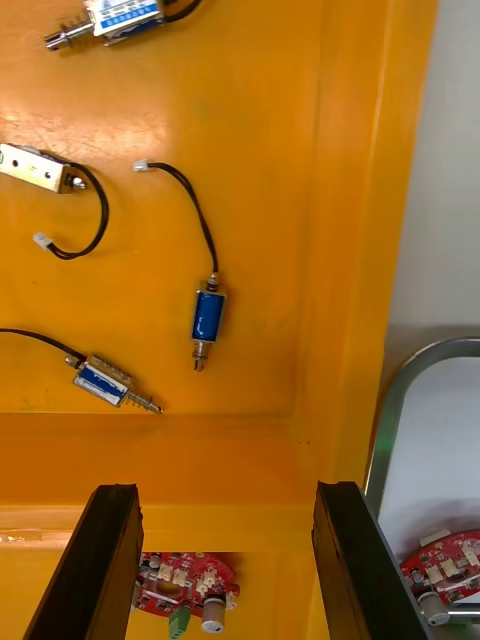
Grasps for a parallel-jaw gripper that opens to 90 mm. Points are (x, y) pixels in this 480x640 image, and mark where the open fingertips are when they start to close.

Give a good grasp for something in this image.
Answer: [[172, 317], [238, 328]]

